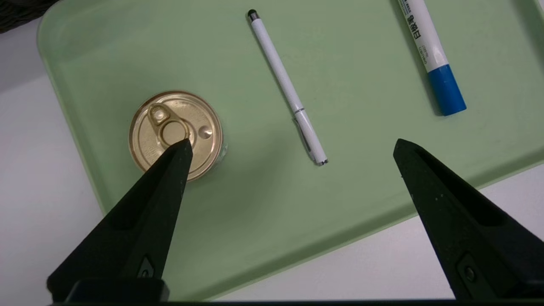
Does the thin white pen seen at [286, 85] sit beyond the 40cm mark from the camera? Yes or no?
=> No.
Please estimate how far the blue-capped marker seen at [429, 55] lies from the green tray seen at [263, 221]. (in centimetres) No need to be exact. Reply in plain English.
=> My estimate is 19cm.
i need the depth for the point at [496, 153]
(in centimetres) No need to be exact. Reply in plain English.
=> About 22cm from the camera.
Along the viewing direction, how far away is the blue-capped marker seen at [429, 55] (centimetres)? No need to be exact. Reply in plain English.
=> Roughly 21cm from the viewpoint.
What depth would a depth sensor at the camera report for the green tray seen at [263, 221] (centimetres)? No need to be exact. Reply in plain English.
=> Its depth is about 22cm.
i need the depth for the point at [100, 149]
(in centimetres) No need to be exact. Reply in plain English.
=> Close to 23cm.
